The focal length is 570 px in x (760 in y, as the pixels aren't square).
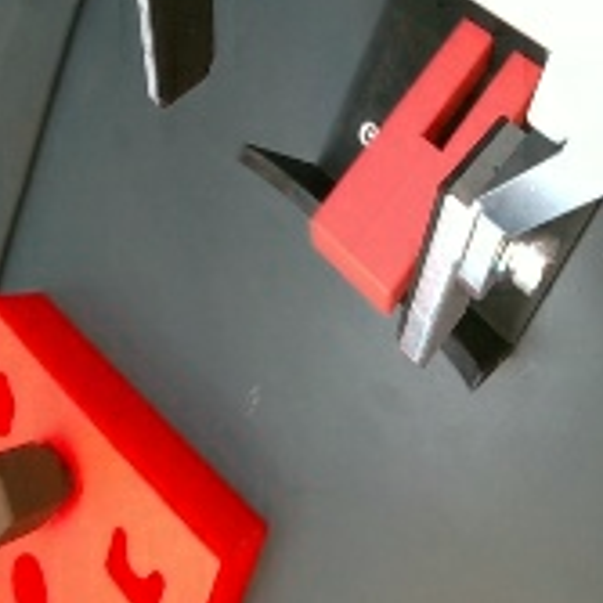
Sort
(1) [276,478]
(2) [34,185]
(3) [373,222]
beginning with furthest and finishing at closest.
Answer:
(2) [34,185]
(1) [276,478]
(3) [373,222]

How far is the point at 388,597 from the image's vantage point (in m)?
0.301

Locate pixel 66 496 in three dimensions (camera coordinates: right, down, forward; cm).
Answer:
(-14.2, 8.9, 33.2)

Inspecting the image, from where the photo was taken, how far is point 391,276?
0.215 metres

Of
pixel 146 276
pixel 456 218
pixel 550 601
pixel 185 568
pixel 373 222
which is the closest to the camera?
pixel 456 218

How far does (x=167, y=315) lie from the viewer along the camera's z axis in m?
0.364

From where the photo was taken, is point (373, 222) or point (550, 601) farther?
point (550, 601)

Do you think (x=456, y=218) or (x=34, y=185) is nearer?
(x=456, y=218)

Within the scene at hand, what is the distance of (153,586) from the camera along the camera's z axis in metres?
0.336

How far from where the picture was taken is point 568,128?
0.095m

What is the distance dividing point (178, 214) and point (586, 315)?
231 millimetres

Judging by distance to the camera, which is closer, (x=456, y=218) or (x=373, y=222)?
(x=456, y=218)

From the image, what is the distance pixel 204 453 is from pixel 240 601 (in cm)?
7.0

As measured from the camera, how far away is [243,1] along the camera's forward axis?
32.8 cm

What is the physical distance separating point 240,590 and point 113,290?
0.173 m

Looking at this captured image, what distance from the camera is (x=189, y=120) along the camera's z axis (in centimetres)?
35.0

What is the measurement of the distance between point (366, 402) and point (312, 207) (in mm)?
95

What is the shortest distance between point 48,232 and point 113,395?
4.87 inches

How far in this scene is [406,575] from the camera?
11.66 inches

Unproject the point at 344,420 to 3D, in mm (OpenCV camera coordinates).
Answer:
(23, 48, 309)

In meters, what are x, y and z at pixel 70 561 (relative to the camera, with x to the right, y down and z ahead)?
(-0.145, 0.123, 0.344)

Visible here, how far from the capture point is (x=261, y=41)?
0.323 meters

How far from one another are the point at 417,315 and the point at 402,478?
18.1 centimetres
